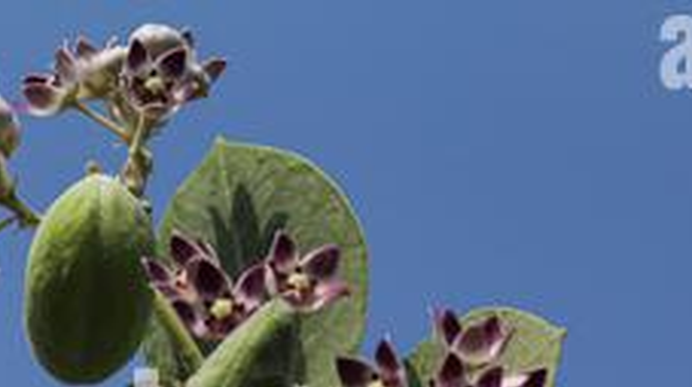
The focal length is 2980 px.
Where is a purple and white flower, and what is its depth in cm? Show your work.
Position in the image: (163, 74)
Endpoints: (114, 111), (193, 50)
Apparent span = sqrt((193 - 114)**2 + (111 - 50)**2) = 100 px
Real span ~ 3.4 cm
Depth = focal length * real span / apparent span = 2980 * 3.4 / 100 = 101.3 cm
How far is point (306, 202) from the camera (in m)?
1.06
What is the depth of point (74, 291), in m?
0.96
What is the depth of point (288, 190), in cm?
106.0
